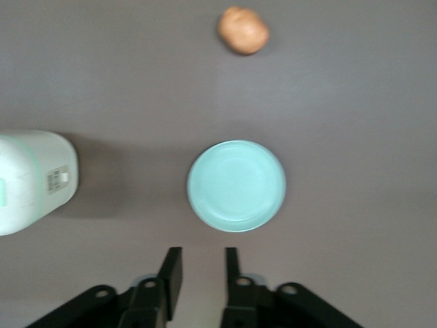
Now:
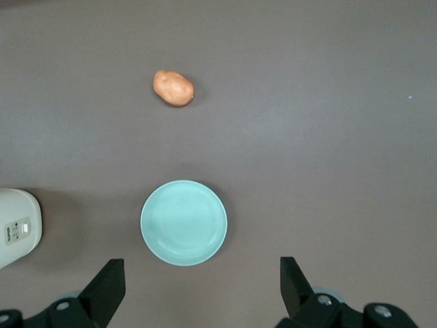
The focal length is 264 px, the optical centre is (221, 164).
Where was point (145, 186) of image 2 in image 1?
[195, 143]
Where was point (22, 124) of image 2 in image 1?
[58, 56]
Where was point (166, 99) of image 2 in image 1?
[232, 44]
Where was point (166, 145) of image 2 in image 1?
[224, 99]
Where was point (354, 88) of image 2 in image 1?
out of view
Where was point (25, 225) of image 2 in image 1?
[65, 174]
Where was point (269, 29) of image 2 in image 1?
out of view
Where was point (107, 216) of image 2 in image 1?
[150, 172]
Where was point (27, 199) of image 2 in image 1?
[65, 145]
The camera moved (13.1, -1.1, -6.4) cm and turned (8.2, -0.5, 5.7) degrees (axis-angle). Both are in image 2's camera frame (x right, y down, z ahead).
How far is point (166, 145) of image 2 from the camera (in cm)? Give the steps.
Match in image 1: (224, 99)
Lens distortion: small
With the camera's turn undone = (224, 99) rotated by (-8.2, 0.5, -5.7) degrees = (222, 138)
Parallax in x = 222 − 166 = 56 px
Pixels from centre = 222 − 221 = 1 px
Depth = (focal length × move right − pixels from centre × move ahead) / parallax = (264 × 13.1 − 1 × (-6.4)) / 56 = (3458.4 − (-6.4)) / 56 = 3464.8 / 56 = 61.9 cm
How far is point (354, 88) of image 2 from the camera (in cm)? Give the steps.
Match in image 1: out of view, so can't triangulate
Depth ≈ 60.9 cm
